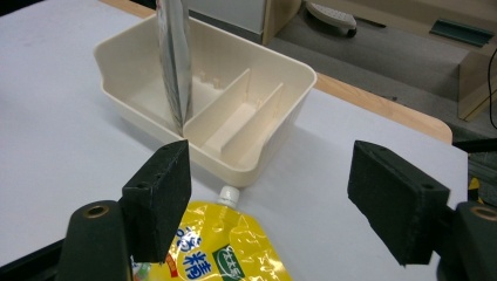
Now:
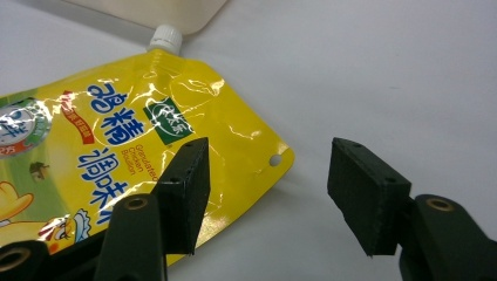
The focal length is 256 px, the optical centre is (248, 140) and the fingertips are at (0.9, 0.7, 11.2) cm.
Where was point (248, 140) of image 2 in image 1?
out of view
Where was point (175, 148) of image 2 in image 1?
out of view
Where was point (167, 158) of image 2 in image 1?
out of view
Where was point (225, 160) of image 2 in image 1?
out of view
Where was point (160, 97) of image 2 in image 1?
[222, 244]
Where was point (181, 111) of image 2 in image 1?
[236, 257]
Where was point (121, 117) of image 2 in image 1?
[197, 258]
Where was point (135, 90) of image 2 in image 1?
[207, 236]
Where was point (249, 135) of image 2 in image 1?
out of view
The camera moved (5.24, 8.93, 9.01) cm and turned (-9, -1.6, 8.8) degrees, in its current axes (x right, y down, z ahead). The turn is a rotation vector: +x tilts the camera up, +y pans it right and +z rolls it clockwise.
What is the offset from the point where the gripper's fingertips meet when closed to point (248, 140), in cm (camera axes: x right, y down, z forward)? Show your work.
In image 1: out of view, so can't triangulate
Depth ≈ 14.2 cm
Right of the camera = (x - centre x) × depth / focal length = (248 - 248) × 14.2 / 256 = 0.0 cm
Down from the camera = (y - centre y) × depth / focal length = (140 - 140) × 14.2 / 256 = 0.0 cm
From the fingertips = (right, down, depth) - fingertips = (0.0, 0.0, 14.2) - (0.9, 0.7, 11.2) = (-0.9, -0.7, 3.0) cm
Between the fingers? no
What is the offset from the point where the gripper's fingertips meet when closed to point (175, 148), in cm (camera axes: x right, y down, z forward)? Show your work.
In image 1: out of view, so can't triangulate
Depth ≈ 14.8 cm
Right of the camera = (x - centre x) × depth / focal length = (175 - 248) × 14.8 / 256 = -4.2 cm
Down from the camera = (y - centre y) × depth / focal length = (148 - 140) × 14.8 / 256 = 0.5 cm
From the fingertips = (right, down, depth) - fingertips = (-4.2, 0.5, 14.8) - (0.9, 0.7, 11.2) = (-5.1, -0.2, 3.6) cm
Between the fingers? no
